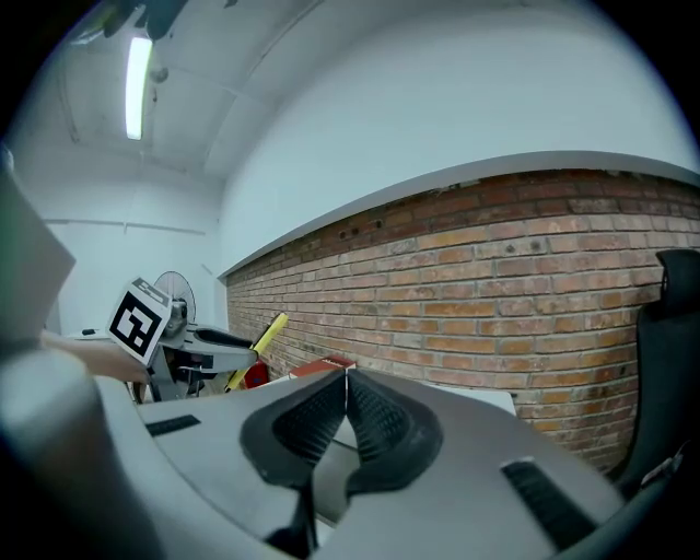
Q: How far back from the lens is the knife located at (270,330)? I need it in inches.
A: 8.6
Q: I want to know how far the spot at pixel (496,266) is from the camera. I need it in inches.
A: 15.5
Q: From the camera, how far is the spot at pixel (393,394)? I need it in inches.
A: 2.9
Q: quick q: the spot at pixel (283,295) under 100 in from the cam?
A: Yes
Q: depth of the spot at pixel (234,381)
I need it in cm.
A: 18.6
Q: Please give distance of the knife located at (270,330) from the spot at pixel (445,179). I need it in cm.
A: 57.7
